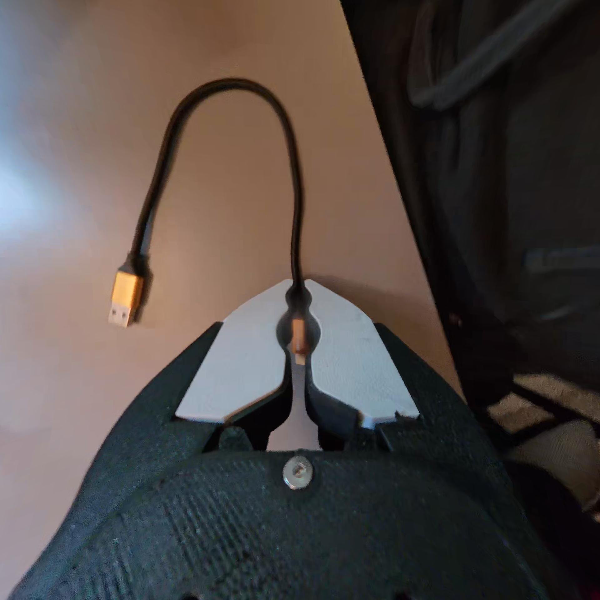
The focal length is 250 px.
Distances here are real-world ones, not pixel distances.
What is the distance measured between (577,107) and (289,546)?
0.163 metres

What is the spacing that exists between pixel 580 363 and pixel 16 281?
1.035ft

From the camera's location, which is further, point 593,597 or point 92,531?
point 593,597

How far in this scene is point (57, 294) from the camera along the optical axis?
0.467ft

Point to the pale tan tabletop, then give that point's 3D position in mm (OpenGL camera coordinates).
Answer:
[81,130], at (-115, 90, -133)

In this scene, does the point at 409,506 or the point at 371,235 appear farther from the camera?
the point at 371,235

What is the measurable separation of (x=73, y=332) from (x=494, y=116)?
24.1 cm

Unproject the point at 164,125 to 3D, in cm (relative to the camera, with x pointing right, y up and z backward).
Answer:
(-7.3, 9.4, -13.5)

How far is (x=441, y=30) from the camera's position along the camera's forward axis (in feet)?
0.398

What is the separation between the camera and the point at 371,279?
0.153 meters

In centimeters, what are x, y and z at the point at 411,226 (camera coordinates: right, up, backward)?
(6.8, 4.5, -15.3)

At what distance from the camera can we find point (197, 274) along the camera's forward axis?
146 millimetres

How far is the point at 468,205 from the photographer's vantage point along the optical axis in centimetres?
12.9

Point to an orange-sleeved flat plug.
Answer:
(125,298)

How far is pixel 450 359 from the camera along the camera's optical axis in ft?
0.530

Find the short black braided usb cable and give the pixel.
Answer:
(227, 84)

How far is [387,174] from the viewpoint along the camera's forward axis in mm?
146

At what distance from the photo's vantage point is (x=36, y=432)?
0.151 meters

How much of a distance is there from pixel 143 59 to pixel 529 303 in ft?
0.788

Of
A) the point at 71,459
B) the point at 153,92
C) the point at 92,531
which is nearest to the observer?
the point at 92,531
